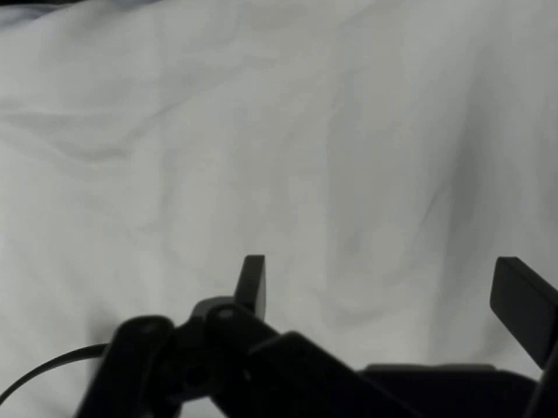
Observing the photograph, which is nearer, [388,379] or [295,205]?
[388,379]

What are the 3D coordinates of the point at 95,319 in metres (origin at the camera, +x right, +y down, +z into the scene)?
(-0.136, 0.082, 0.323)

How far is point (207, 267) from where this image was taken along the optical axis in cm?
29.5

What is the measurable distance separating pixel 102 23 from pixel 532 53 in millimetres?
262

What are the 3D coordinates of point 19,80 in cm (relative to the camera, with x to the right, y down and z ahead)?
(-18.1, -9.0, 30.8)

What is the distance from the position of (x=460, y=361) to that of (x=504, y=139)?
13.7 centimetres

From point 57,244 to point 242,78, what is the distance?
0.607 feet

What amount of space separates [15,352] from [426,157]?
1.114 ft

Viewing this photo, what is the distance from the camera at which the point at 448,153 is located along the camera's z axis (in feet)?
0.80

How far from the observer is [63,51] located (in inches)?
11.68

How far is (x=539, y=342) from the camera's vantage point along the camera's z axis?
0.13 m

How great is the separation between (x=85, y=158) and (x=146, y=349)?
0.790 feet

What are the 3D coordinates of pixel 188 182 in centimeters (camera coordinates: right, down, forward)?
(-6.1, -1.8, 28.9)

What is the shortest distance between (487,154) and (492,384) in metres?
0.18

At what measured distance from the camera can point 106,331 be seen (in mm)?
322

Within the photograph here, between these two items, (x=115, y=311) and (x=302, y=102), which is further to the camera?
(x=115, y=311)

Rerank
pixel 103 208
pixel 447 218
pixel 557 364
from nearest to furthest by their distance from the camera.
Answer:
pixel 557 364, pixel 447 218, pixel 103 208

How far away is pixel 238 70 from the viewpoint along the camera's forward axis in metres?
0.27

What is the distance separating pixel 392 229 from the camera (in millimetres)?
258

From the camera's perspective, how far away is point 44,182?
317 mm

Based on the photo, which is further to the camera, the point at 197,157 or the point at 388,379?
the point at 197,157

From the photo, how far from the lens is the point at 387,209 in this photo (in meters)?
0.26

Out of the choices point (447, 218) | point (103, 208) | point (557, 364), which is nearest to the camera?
point (557, 364)
